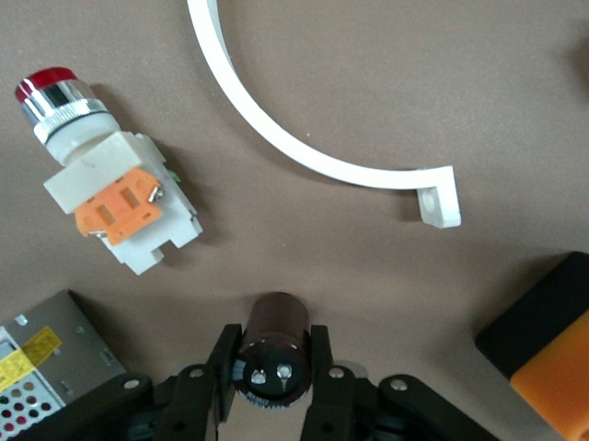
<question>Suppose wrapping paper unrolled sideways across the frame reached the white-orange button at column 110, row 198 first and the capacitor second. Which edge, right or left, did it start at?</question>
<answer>left</answer>
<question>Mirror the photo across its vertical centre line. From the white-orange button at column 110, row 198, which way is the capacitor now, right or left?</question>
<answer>left</answer>
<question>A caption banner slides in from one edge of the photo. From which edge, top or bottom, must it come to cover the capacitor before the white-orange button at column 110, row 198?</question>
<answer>bottom</answer>
